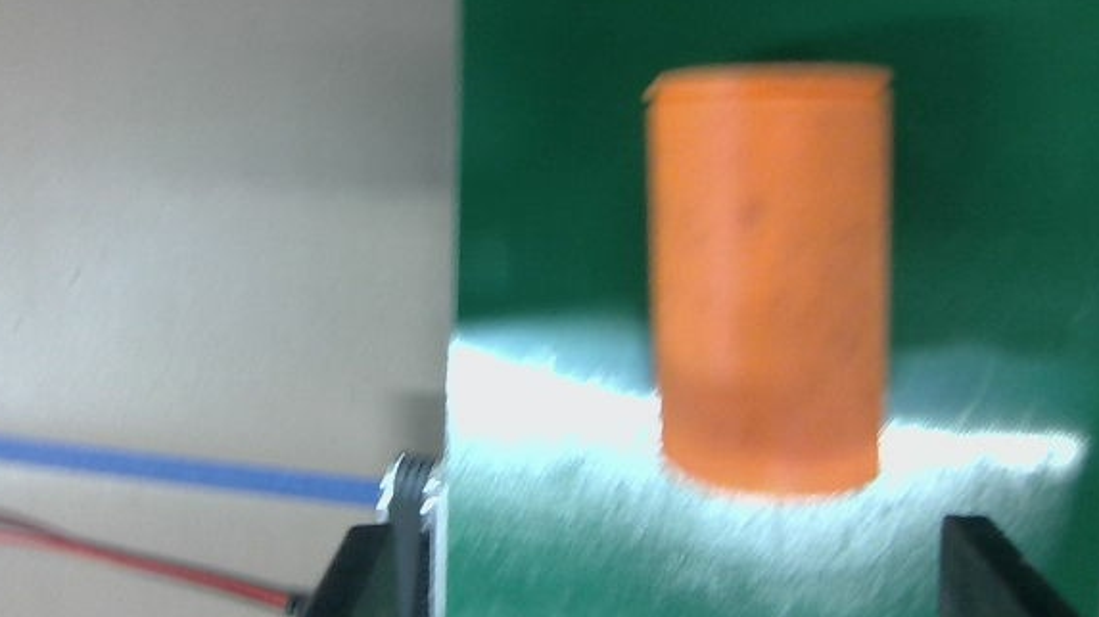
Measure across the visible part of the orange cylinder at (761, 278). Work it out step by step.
Physical size ≈ 4.6 cm
Opposite edges: (651, 278), (887, 278)
Size in the image = 887 - 651 = 236 px
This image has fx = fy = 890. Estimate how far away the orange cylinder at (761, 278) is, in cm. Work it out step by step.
Distance from the camera = focal length × physical size / size in the image = 890 × 4.6 / 236 = 17.3 cm
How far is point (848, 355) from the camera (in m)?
0.168
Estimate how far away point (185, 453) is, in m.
0.302
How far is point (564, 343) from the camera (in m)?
0.205
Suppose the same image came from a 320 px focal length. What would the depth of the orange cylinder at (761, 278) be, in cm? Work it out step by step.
Distance from the camera = focal length × physical size / size in the image = 320 × 4.6 / 236 = 6.2 cm
